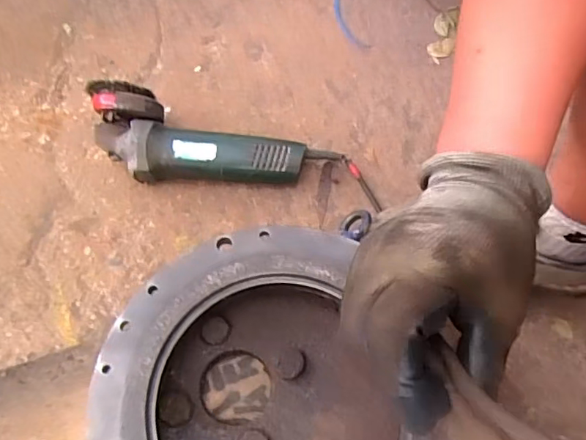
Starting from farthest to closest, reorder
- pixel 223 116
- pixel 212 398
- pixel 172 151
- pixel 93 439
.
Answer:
pixel 223 116
pixel 172 151
pixel 212 398
pixel 93 439

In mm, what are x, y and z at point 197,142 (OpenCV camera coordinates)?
(-122, -99, 675)

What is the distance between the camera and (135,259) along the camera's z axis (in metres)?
0.678

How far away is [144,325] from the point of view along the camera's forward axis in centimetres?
53.5

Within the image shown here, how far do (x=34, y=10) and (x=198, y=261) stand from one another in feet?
1.904

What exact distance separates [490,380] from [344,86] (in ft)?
1.897

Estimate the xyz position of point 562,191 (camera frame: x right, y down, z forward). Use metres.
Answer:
(0.244, -0.026, 0.479)

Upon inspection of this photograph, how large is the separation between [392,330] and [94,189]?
58.9cm

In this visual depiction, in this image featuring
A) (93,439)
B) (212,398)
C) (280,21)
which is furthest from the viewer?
(280,21)

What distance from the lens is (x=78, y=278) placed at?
26.55 inches

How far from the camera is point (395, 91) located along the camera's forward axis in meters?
0.773

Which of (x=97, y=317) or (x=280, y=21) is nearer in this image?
(x=97, y=317)

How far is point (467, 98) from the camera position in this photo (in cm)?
31.9

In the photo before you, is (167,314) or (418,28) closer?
(167,314)

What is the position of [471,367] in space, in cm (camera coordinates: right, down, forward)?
(9.2, 7.6, 27.2)

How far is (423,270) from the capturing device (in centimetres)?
24.8

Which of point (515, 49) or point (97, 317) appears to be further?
point (97, 317)

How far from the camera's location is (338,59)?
80.1cm

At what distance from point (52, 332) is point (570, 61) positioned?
616mm

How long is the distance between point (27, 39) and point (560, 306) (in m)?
0.864

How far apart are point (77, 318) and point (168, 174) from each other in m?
0.211

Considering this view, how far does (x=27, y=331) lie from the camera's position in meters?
0.653

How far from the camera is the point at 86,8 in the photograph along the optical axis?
2.812ft
